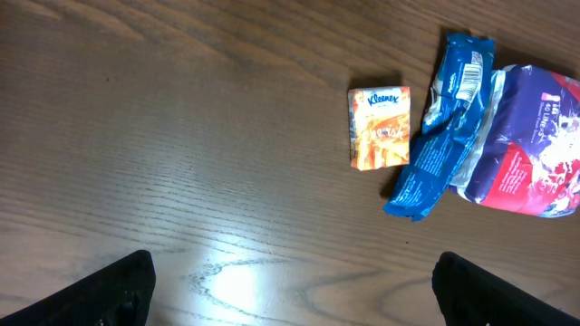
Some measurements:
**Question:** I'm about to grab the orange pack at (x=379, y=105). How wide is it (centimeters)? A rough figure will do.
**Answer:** 5 cm

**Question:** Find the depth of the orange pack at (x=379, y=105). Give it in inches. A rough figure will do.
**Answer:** 10 in

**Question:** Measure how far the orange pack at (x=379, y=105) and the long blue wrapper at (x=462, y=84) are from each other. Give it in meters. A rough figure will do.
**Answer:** 0.08 m

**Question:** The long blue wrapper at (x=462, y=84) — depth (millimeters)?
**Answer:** 268 mm

